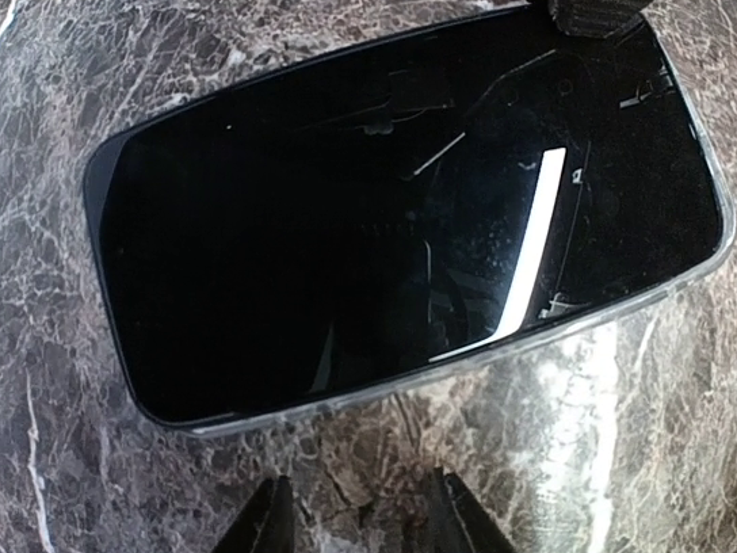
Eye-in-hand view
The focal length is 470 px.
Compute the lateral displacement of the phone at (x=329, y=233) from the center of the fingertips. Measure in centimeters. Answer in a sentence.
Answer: The side-to-side move that centers the gripper on the phone at (x=329, y=233) is 0.7 centimetres left.
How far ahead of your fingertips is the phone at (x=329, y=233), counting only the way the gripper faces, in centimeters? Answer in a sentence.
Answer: The approach-axis offset between the TCP and the phone at (x=329, y=233) is 2.5 centimetres.
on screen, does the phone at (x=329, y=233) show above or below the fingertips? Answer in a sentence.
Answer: In the photo, the phone at (x=329, y=233) is above the fingertips.
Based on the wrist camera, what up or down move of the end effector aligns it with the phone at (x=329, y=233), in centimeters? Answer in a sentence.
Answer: The vertical component of the phone at (x=329, y=233)'s offset from the gripper axis, in the wrist image, is 5.1 centimetres up.
